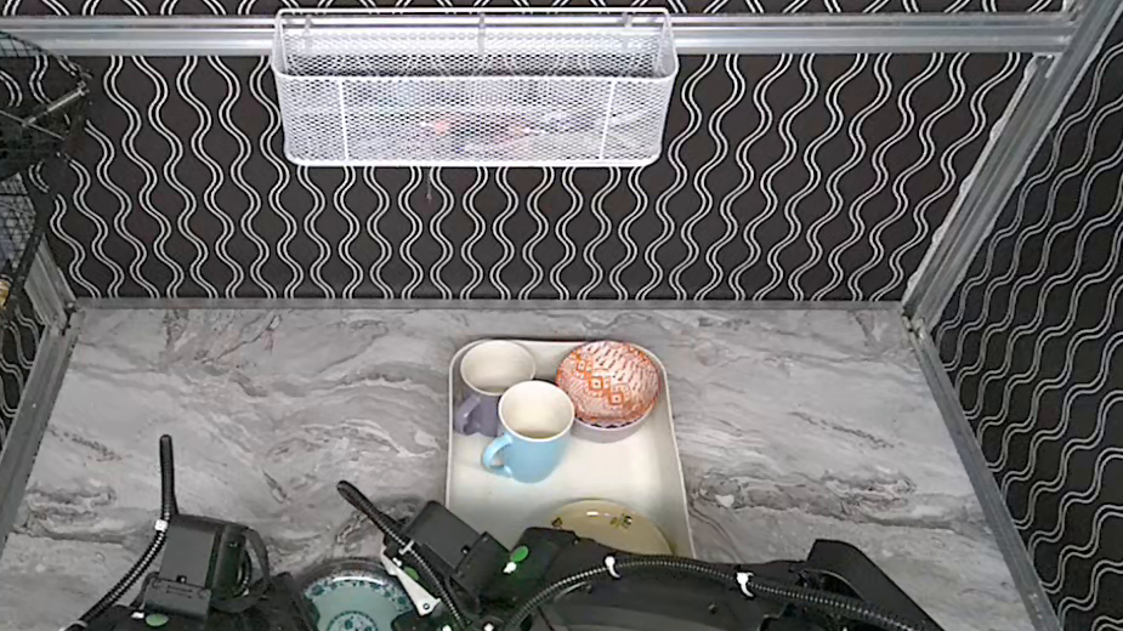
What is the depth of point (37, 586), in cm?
98.0
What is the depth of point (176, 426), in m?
1.09
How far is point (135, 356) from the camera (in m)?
1.17
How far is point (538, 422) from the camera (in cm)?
103.7
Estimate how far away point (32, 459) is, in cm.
108.7
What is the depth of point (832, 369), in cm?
116.4
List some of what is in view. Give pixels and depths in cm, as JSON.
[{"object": "orange patterned bowl", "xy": [607, 382], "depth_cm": 108.6}, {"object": "lavender mug", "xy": [489, 369], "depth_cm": 107.8}]
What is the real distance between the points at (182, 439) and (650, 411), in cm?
56.1
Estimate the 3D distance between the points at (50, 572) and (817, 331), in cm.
98.7
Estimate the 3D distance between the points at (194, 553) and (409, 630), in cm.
20.9
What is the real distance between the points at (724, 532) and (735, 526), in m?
0.02
